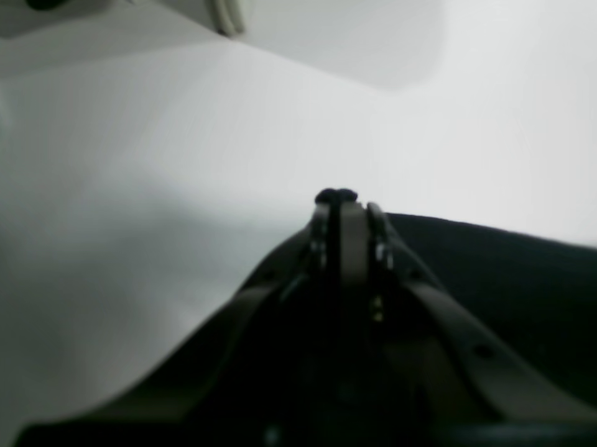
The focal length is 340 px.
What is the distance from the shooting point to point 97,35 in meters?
0.35

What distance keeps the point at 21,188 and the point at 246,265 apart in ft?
0.65

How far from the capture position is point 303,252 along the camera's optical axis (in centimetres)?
9.5

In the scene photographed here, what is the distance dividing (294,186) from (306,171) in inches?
0.60

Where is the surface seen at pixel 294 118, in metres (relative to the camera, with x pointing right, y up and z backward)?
(-0.002, 0.087, -0.285)

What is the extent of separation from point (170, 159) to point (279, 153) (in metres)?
0.09

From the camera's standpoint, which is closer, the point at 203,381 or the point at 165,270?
the point at 203,381

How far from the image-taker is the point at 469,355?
0.06 metres

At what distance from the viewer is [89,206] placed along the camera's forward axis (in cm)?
28.4

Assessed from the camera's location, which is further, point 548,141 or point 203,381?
point 548,141

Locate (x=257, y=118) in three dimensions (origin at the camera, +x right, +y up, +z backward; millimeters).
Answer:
(-32, 87, -289)

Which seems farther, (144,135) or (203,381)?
(144,135)

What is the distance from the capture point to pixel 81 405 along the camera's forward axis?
242 millimetres

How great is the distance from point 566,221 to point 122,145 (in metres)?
0.35

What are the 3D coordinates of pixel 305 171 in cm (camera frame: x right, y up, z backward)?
(0.7, 4.1, -26.7)

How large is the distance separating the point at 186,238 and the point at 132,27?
0.22m

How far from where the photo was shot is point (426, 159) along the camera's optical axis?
25.3 centimetres

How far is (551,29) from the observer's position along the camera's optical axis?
27.1 cm

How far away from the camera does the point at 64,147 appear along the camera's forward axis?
30.8 cm

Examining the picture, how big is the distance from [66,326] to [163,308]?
69mm

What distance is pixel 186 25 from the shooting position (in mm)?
334
